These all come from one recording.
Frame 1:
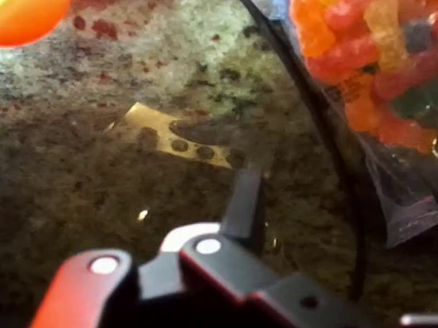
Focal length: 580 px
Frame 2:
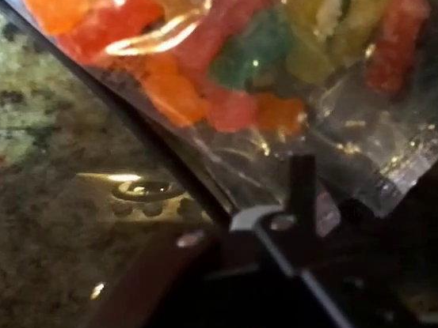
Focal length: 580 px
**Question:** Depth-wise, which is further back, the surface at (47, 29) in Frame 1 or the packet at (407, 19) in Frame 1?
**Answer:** the packet at (407, 19) in Frame 1

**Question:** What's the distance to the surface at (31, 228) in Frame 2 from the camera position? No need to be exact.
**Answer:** 0.22 meters

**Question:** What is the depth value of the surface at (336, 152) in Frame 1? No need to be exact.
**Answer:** 0.25 meters

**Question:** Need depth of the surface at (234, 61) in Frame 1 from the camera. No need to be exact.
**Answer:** 0.25 meters

